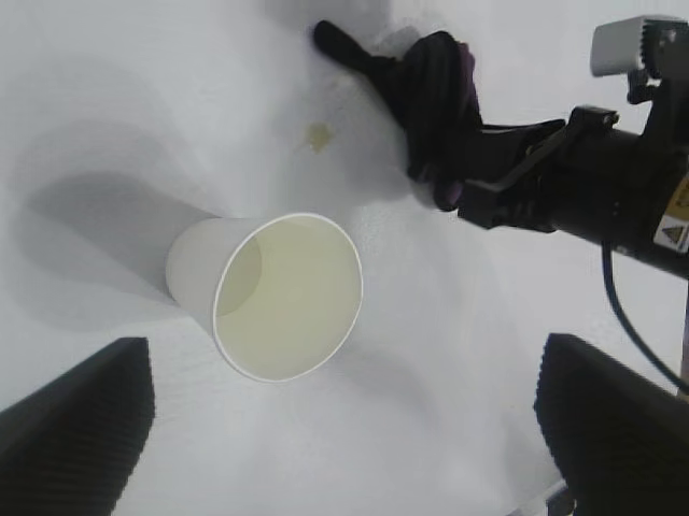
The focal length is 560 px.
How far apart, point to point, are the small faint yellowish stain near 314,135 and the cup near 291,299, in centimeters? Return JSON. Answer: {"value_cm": 9.4}
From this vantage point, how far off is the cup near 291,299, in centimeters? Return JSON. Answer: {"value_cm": 26.7}
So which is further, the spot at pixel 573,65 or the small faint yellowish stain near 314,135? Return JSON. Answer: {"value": "spot at pixel 573,65"}
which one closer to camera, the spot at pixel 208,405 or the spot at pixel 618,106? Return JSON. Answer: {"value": "spot at pixel 208,405"}
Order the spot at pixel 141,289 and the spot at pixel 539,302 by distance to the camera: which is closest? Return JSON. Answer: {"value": "spot at pixel 141,289"}
